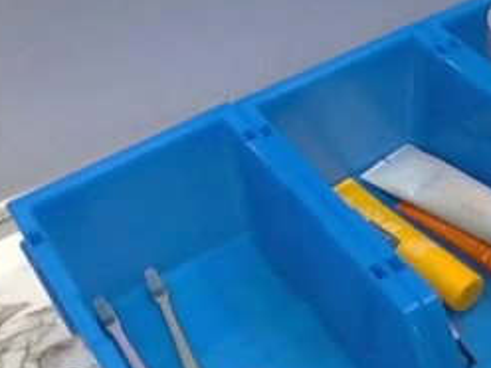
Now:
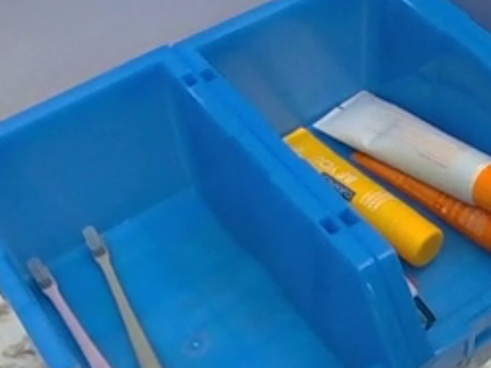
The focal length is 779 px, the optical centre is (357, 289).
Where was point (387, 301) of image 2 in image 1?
[430, 343]
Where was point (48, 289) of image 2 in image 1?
[111, 327]
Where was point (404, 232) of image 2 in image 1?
[447, 278]
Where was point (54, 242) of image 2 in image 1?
[121, 283]
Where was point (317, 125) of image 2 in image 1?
[365, 176]
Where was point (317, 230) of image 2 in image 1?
[366, 275]
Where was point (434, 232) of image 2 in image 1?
[475, 279]
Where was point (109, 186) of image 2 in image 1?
[171, 232]
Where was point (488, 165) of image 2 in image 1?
out of view
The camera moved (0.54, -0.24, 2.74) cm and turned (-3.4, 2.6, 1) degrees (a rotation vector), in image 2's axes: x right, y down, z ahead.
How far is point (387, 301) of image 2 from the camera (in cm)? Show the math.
In image 1: (430, 343)
Lens distortion: small
Corrected for the turn = (430, 343) rotated by (3.4, -2.6, -1) degrees = (395, 296)
Parallax in x = 395 - 387 = 8 px, too small to triangulate
Estimated depth: about 38.2 cm
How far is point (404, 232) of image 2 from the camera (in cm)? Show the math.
In image 1: (447, 278)
Lens distortion: small
Corrected for the turn = (447, 278) rotated by (3.4, -2.6, -1) degrees = (411, 231)
Parallax in x = 411 - 404 = 7 px, too small to triangulate
Estimated depth: about 48.9 cm
